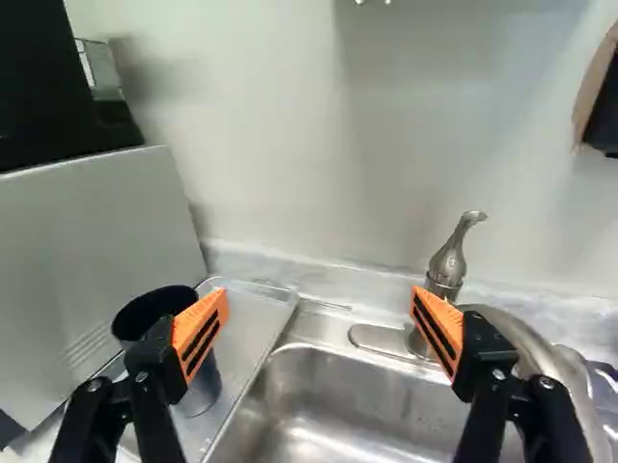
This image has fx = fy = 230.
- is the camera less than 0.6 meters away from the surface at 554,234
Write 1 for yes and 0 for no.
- 1
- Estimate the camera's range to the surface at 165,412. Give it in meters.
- It's roughly 0.090 meters from the lens.
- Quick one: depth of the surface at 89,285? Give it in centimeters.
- Its depth is about 32.2 centimeters.
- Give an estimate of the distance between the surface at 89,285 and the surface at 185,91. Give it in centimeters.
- It comes to 36.8 centimeters.
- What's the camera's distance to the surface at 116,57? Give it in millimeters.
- Maybe 435 millimeters.
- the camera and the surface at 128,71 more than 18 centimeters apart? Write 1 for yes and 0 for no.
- 1
